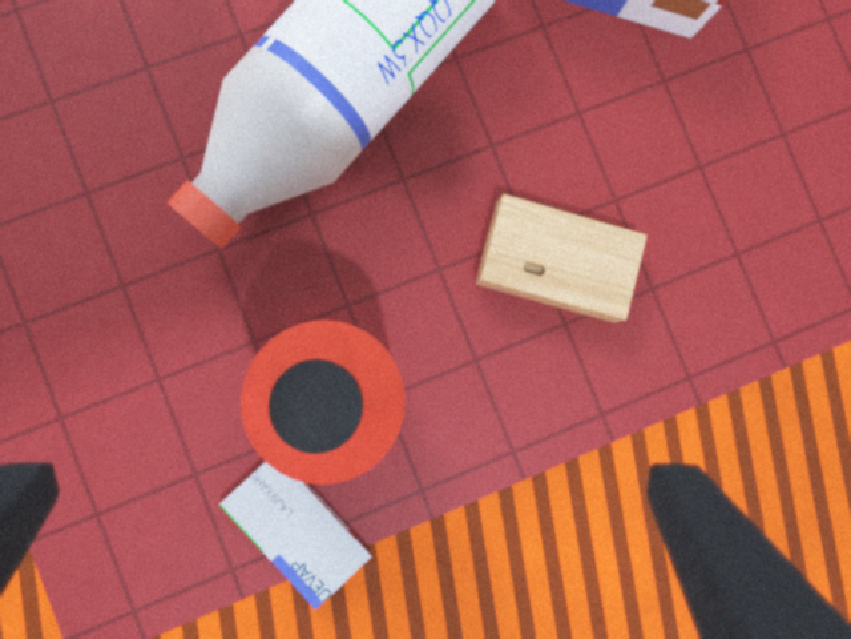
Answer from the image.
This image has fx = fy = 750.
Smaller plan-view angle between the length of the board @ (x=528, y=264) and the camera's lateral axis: 15 deg
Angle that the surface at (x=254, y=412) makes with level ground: 55 deg
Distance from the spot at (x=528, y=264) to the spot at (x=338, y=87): 12 cm
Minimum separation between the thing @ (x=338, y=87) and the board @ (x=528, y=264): 6 cm
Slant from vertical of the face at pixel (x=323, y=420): 90 deg
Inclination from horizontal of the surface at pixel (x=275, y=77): 12 deg
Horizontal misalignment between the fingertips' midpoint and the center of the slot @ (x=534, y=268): 10 cm
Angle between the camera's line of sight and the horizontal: 84 deg
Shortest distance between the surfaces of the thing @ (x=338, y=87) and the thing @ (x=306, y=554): 10 cm
